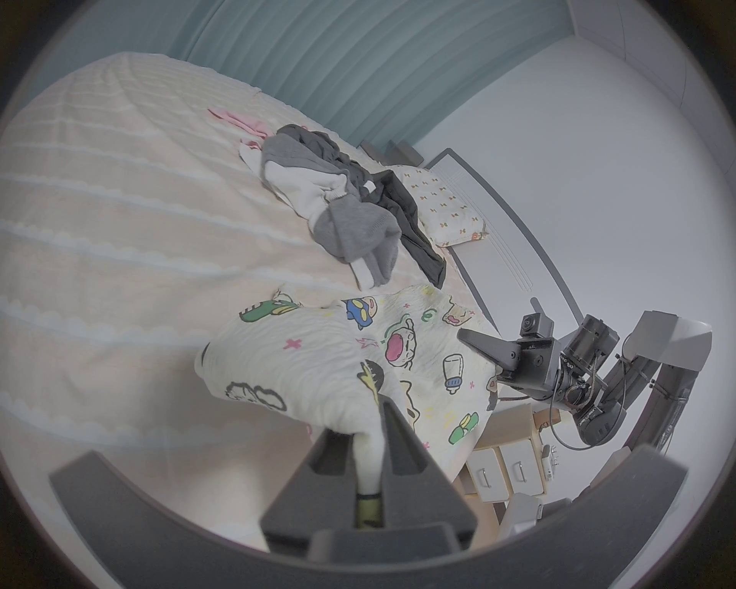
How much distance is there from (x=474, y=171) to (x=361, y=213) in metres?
1.26

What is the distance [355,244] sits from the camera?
0.993 feet

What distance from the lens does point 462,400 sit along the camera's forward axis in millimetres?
162

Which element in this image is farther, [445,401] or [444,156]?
[444,156]

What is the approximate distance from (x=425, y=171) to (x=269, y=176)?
1243 mm

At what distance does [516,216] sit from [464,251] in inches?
14.69

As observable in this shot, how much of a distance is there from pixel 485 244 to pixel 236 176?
1.18m

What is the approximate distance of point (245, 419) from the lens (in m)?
0.13

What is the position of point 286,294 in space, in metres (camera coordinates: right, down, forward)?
(-0.089, -0.001, 0.212)

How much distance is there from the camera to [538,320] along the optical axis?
182 mm

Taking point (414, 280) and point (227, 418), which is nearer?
point (227, 418)

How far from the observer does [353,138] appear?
1302 millimetres

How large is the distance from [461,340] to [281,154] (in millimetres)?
386

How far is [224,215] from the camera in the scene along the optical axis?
20.9 cm

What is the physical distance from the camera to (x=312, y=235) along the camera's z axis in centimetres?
31.3

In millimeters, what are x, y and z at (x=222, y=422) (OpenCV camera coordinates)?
(-109, 97, 114)

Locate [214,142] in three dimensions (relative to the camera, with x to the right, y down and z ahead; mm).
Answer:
(-278, -279, 249)

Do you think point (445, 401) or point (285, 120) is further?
point (285, 120)

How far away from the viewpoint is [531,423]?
645 millimetres

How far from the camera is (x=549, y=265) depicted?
2.562 ft

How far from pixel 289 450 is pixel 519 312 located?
112.8cm

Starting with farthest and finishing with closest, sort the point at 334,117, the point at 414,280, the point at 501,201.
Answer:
the point at 334,117, the point at 501,201, the point at 414,280

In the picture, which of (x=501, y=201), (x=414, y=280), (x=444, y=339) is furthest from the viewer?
(x=501, y=201)
